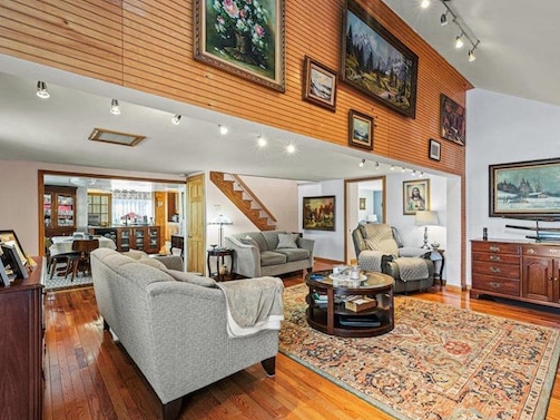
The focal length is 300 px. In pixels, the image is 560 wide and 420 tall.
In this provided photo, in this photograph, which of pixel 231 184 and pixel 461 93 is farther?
pixel 231 184

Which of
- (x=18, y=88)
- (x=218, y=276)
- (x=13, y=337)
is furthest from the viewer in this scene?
(x=218, y=276)

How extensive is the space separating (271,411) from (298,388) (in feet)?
1.07

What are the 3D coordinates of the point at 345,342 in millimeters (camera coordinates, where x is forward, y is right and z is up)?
(2992, 675, -1342)

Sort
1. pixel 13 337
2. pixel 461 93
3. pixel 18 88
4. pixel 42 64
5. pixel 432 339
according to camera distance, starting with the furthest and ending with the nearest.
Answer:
pixel 461 93 → pixel 432 339 → pixel 18 88 → pixel 13 337 → pixel 42 64

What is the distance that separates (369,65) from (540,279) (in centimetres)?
364

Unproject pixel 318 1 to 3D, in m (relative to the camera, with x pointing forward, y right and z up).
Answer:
(2.60, 0.35, 1.81)

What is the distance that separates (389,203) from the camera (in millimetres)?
6588

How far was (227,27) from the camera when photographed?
196cm

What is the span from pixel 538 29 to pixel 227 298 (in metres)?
3.25

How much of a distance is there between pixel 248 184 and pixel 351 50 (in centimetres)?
535

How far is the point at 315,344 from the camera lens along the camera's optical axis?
9.73 ft

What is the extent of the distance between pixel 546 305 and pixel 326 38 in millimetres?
4530

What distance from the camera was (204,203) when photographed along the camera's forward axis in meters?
6.45

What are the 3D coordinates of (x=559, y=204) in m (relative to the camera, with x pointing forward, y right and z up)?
(4.01, 3.97, 0.08)

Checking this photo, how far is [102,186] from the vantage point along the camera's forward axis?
365 inches

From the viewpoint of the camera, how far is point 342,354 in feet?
8.96

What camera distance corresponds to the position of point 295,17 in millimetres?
2408

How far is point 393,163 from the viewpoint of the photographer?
368 centimetres

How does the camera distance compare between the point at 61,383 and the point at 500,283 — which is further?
the point at 500,283

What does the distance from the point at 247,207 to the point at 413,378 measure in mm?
5392

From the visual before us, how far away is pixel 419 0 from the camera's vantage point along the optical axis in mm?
2973

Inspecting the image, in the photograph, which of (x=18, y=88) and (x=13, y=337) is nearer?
(x=13, y=337)
